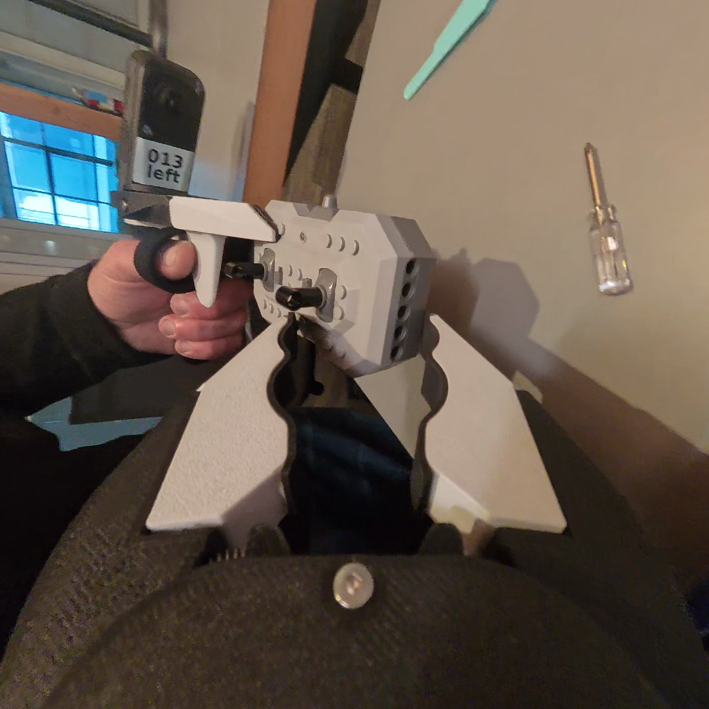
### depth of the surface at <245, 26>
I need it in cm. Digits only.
26.8

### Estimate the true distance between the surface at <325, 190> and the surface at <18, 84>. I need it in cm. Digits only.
690.6

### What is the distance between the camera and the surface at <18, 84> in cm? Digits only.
447.1

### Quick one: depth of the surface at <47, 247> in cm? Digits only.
353.1

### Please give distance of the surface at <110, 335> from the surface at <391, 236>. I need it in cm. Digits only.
26.2

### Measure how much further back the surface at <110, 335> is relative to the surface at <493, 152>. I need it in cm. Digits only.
10.5

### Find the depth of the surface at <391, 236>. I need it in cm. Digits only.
11.8

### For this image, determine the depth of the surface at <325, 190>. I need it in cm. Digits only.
33.0

